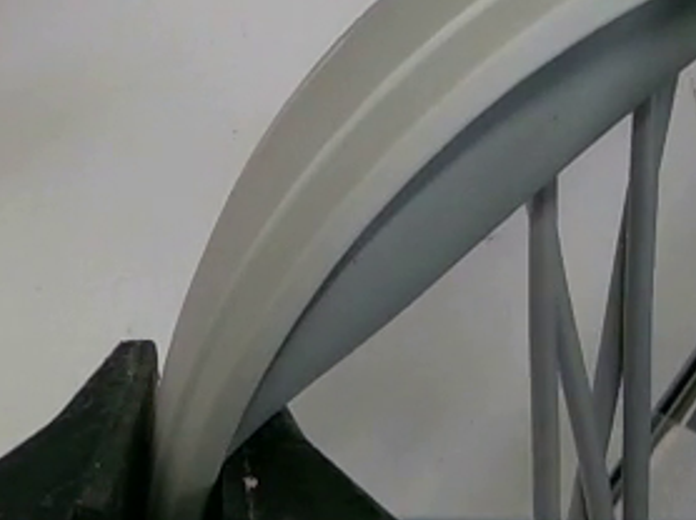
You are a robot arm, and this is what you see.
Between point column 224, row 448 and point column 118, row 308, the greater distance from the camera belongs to point column 118, row 308.
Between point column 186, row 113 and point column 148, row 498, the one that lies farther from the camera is point column 186, row 113.
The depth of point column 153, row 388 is 12.8 cm.
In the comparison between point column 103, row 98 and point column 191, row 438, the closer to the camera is point column 191, row 438.
